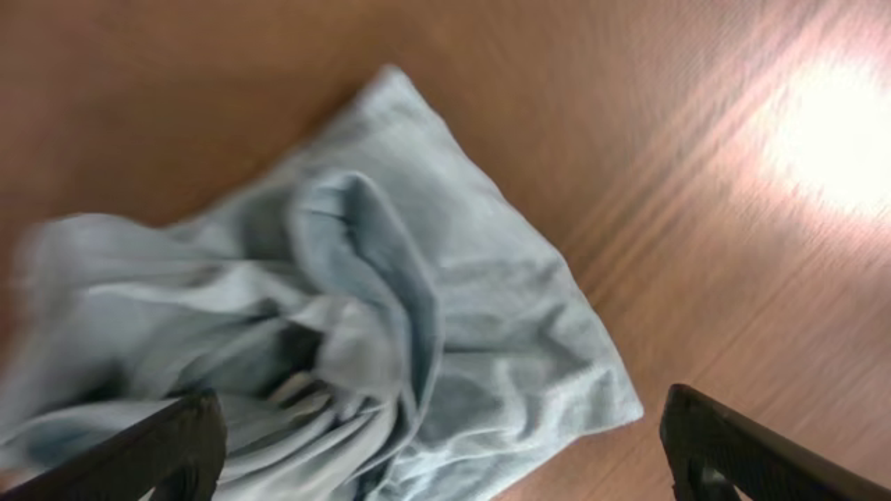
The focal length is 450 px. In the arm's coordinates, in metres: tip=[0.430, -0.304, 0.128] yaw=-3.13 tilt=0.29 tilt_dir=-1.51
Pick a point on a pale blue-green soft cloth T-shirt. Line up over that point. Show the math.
Pale blue-green soft cloth T-shirt: pixel (369, 263)
Going straight down, the gripper lands at: (447, 289)
Offset right in the picture ≈ -0.033 m
Offset up in the picture ≈ 0.012 m
Picture right, in the arm's axes = (cos(yaw), sin(yaw)) = (cos(-3.13), sin(-3.13)) = (-1.000, -0.012)
Picture up, in the arm's axes = (-sin(yaw), cos(yaw)) = (0.012, -1.000)
Move = offset right × picture right + offset up × picture up = -0.033 × (-1.000, -0.012) + 0.012 × (0.012, -1.000) = (0.033, -0.012) m
New position = tip + move = (0.430, -0.304) + (0.033, -0.012) = (0.463, -0.316) m
Distance to move = √(0.033² + (-0.012)²) = 0.035 m
Already lined up (within 0.02 m)? 0.035 ≥ 0.02, so no
